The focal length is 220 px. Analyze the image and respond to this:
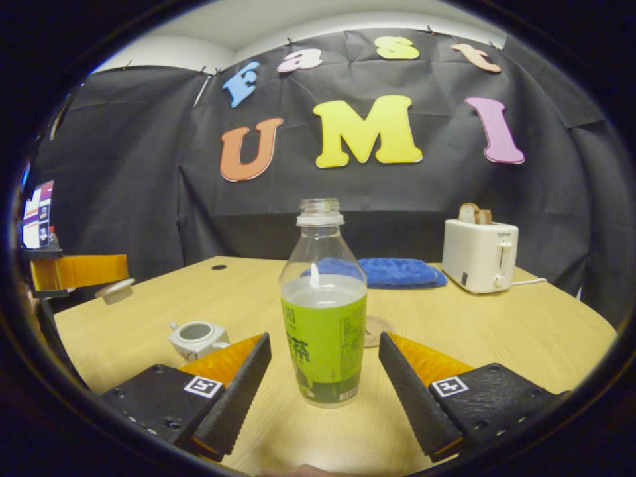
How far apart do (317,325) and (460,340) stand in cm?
24.6

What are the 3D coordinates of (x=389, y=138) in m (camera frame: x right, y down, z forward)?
(0.232, -0.378, 0.601)

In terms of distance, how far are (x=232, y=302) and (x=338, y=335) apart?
1.124 ft

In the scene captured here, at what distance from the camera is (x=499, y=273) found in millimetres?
312

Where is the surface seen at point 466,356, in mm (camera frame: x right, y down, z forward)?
(188, 170, 181)

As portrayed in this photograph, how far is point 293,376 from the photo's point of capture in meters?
0.193

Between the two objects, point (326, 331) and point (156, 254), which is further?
point (156, 254)

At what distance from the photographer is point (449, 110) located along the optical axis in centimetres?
49.3

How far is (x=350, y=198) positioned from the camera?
26.56 inches

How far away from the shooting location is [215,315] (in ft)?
1.101

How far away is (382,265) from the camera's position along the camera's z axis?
559 mm

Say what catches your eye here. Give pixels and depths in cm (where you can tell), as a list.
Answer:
- wooden table [497, 331]: 20.7 cm
- white toaster [479, 255]: 33.8 cm
- screen [38, 222]
- folded blue towel [397, 271]: 49.5 cm
- teapot lid [114, 290]
- round coaster [374, 330]: 29.2 cm

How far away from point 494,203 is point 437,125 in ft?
1.108

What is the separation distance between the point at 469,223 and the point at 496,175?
288mm

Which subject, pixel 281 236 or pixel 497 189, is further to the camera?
pixel 281 236

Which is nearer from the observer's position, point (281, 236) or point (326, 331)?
point (326, 331)

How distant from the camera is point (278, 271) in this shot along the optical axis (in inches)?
24.26

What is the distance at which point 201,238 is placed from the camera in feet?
3.213
